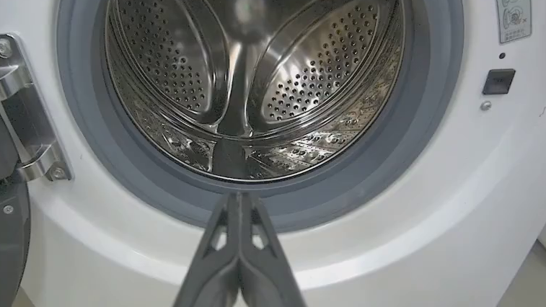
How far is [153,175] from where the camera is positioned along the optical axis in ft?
1.227

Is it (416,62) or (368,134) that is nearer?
(416,62)

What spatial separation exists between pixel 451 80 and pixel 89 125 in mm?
322

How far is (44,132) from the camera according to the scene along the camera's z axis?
31.4 centimetres

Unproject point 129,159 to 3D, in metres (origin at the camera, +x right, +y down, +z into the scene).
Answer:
(-0.143, 0.006, 0.343)

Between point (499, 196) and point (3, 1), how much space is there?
47.2cm

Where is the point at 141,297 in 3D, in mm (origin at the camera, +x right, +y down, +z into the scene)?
(-166, 180, 418)

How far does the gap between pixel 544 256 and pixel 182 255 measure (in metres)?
0.780

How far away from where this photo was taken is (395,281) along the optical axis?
427 mm

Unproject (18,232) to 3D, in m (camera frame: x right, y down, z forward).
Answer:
(-0.227, 0.070, 0.291)

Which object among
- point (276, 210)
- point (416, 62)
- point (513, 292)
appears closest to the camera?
point (416, 62)

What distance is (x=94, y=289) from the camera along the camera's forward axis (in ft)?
1.335

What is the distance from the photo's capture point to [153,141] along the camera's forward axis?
1.427 ft

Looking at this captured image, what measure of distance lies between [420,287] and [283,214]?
7.96 inches

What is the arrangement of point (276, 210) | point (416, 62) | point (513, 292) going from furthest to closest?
point (513, 292) > point (276, 210) > point (416, 62)

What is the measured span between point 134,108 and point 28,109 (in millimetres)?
142

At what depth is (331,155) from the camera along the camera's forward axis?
44.1cm

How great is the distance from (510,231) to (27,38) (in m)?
0.503

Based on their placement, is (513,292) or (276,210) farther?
(513,292)

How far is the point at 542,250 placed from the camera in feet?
2.561

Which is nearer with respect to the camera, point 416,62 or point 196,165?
point 416,62

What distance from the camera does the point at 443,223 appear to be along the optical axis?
0.387m

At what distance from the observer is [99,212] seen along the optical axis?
0.372m
